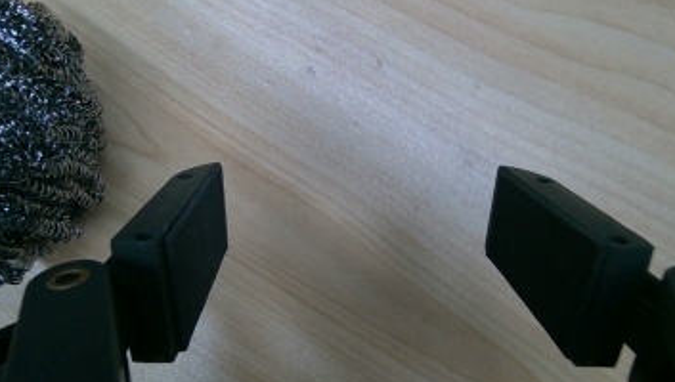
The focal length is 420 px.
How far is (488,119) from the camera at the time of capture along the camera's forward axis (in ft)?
0.445

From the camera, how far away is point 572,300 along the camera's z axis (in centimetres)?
7.4

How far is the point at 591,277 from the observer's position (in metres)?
0.069

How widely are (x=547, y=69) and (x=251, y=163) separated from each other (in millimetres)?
103

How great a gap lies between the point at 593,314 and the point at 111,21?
5.76 inches

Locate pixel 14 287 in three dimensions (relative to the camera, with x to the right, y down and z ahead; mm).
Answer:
(-92, 28, 115)

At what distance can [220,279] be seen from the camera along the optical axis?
12.1cm

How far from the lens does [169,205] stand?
0.075 m

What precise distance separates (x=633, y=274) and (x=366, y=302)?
0.072 metres

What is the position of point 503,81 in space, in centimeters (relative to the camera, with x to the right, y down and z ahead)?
(5.5, -3.6, 13.8)

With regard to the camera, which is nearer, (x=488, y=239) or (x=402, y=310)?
(x=488, y=239)

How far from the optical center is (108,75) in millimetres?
124

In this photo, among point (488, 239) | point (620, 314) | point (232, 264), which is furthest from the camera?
point (232, 264)

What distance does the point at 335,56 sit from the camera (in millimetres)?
133

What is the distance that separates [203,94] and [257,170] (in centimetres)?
2.9

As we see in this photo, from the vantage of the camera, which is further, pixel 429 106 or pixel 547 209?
pixel 429 106

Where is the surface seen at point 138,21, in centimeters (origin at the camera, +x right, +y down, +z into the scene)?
(-6.3, -5.4, 12.7)

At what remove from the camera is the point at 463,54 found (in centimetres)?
13.7

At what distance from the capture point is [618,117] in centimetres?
14.1

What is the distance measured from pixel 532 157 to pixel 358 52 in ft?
0.216

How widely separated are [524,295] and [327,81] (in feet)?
0.271

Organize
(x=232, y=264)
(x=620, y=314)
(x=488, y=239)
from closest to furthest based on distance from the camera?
(x=620, y=314), (x=488, y=239), (x=232, y=264)
